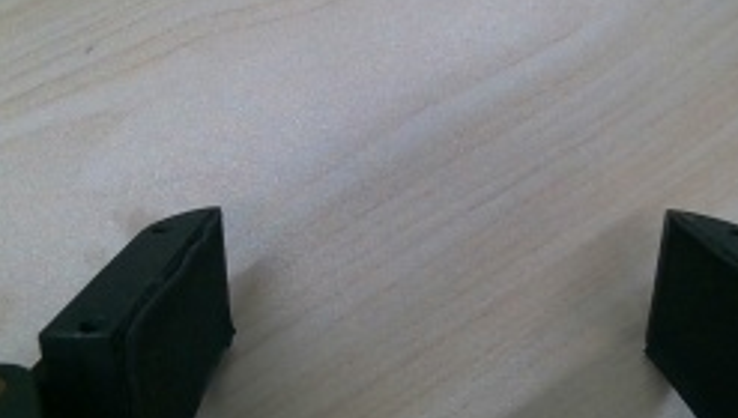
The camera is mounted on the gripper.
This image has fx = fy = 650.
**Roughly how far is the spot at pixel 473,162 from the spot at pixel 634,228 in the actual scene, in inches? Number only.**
1.2

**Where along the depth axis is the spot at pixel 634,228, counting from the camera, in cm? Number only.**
11.1

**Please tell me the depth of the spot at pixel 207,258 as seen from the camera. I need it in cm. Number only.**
8.5

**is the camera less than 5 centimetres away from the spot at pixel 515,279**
No

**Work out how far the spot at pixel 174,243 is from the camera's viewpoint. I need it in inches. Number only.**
3.2

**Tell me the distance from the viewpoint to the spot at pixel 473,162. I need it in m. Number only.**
0.116

